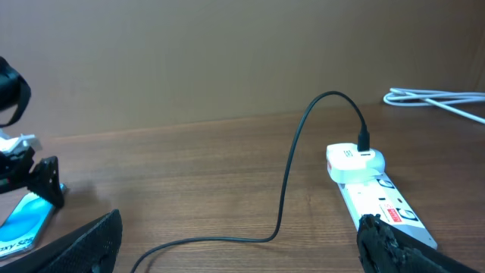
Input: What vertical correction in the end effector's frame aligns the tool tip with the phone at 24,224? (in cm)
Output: down: 20.3
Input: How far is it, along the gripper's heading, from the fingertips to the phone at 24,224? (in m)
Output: 0.204
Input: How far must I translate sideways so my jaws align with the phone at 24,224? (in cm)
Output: left: 32.6
